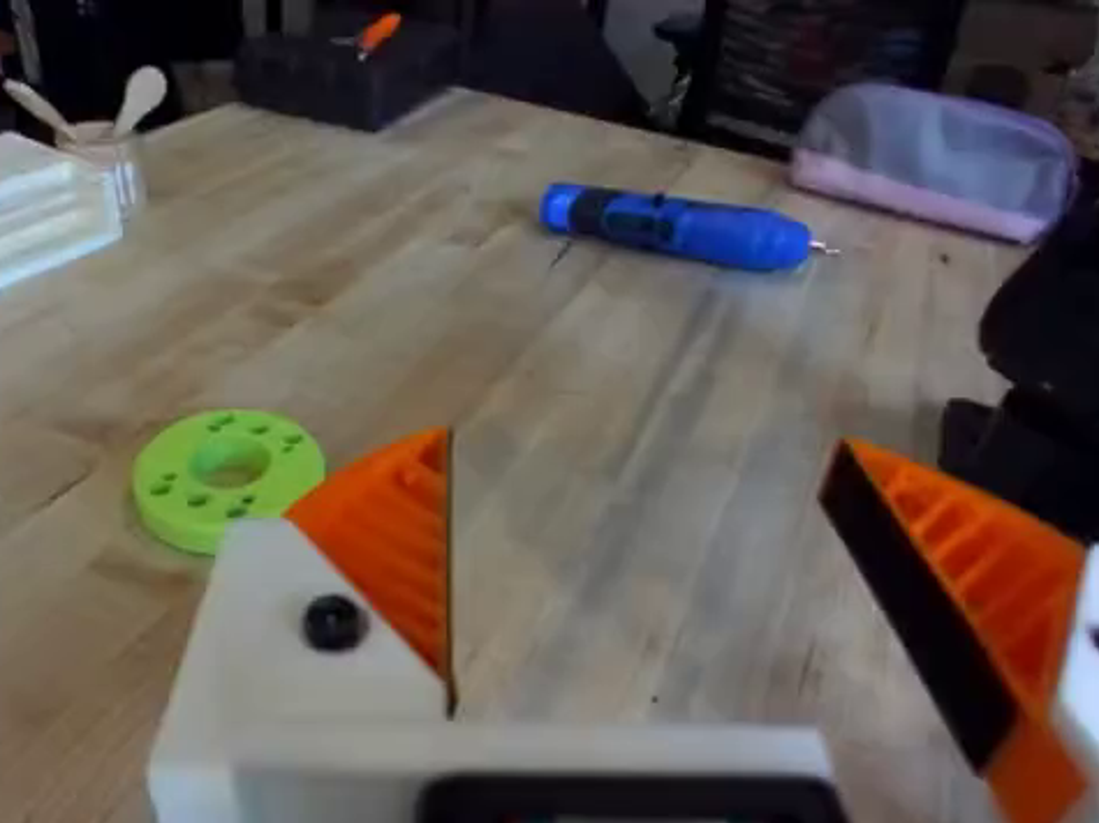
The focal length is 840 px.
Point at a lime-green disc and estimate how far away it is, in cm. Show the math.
Location: (227, 465)
Edge pixels: (142, 517), (299, 428)
Apparent size = sqrt((299 - 142)^2 + (517 - 428)^2) = 180 px
Actual size: about 8.8 cm
Distance = focal length * actual size / apparent size = 840 * 8.8 / 180 = 41.1 cm
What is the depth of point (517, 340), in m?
0.553
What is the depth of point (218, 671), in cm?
14.1
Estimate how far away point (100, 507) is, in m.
0.404
